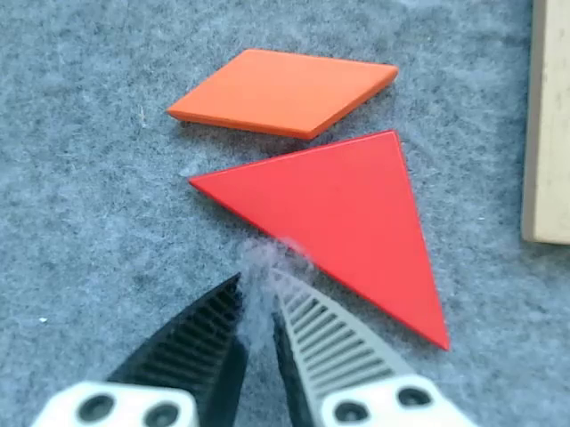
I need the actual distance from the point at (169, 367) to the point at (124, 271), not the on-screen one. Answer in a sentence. The point at (169, 367) and the point at (124, 271) are 6.2 cm apart.
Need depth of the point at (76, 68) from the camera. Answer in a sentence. Measured from the camera, the point at (76, 68) is 14.7 cm away.
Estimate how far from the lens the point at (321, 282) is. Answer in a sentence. The distance between the lens and the point at (321, 282) is 12.9 cm.
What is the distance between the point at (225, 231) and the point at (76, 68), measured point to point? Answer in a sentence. From the point at (225, 231) to the point at (76, 68) it is 8.2 cm.
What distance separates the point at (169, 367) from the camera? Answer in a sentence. The camera sees the point at (169, 367) at a depth of 8.6 cm.
